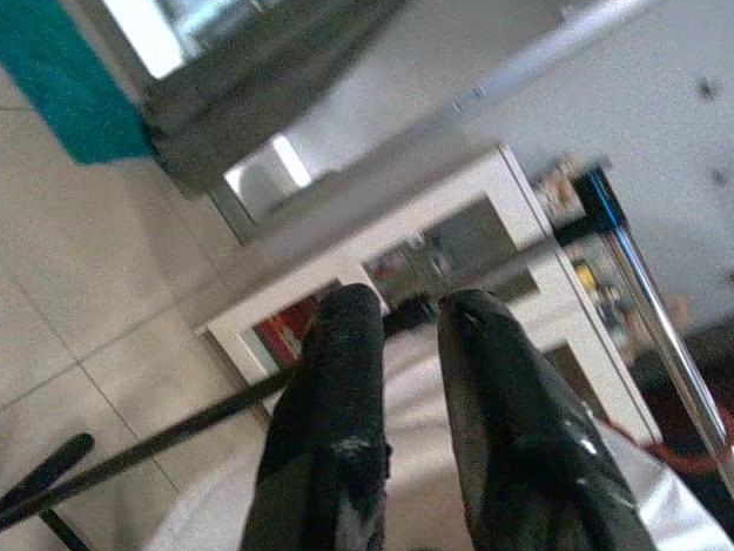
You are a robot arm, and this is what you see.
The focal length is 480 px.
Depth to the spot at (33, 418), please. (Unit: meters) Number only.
0.768
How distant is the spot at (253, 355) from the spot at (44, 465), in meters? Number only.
0.457
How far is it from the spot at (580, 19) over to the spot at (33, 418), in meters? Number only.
1.363
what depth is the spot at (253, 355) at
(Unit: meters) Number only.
1.111
